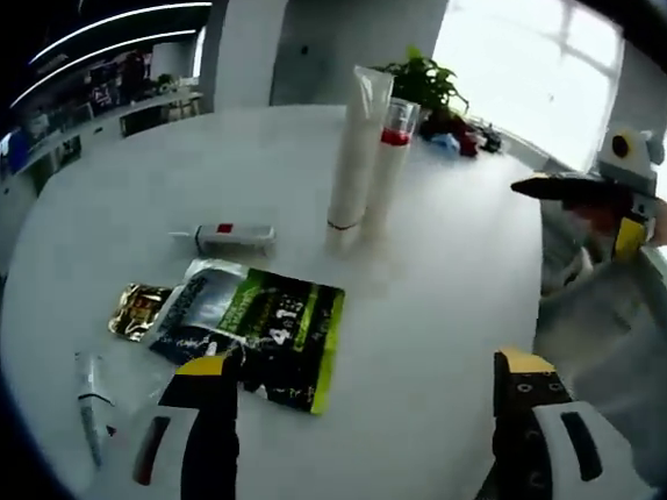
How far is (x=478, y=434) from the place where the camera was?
0.413 ft

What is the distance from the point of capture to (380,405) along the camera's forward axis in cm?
14.9

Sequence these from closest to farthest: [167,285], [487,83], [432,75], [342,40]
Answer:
[167,285], [432,75], [487,83], [342,40]

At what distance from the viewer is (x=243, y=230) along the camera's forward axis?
235 mm

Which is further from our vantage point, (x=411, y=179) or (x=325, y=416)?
(x=411, y=179)

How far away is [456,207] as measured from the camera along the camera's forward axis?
41.5cm

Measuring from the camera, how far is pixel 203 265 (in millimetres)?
226

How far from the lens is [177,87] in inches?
127.74

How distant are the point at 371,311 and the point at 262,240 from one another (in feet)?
0.409

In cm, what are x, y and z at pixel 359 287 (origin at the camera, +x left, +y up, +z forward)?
(-2.5, -3.7, 23.6)

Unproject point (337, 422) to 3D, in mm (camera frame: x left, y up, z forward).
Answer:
(0, -117, 137)

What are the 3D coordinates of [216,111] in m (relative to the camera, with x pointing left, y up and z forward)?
(1.268, 1.446, 2.081)

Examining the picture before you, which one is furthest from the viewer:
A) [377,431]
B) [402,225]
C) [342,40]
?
[342,40]

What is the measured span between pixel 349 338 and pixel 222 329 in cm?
10.4

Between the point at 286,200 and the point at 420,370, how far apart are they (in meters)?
0.272

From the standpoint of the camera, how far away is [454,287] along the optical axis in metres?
0.251

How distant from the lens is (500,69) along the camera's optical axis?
1.316m

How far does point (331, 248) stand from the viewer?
27.2 cm

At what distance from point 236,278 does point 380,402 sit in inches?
6.48

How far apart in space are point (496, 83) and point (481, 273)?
87.35 inches

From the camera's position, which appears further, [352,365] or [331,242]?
[331,242]

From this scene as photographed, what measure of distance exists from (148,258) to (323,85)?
3.008 m

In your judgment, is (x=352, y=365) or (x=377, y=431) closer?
(x=377, y=431)
